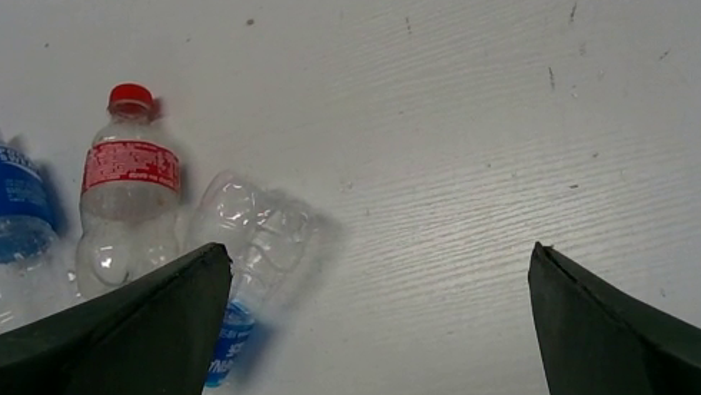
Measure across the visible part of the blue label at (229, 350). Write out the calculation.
Real span ≈ 5.1 cm
Edge pixels: (219, 383), (244, 304)
Apparent span = √((244 - 219)² + (383 - 304)²) = 83 px
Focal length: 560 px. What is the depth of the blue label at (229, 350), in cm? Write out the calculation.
Depth = focal length · real span / apparent span = 560 · 5.1 / 83 = 34.4 cm
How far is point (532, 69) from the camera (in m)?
0.345
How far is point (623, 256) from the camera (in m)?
0.306
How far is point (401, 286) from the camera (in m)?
0.342
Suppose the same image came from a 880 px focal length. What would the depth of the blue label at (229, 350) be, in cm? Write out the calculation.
Depth = focal length · real span / apparent span = 880 · 5.1 / 83 = 54.1 cm
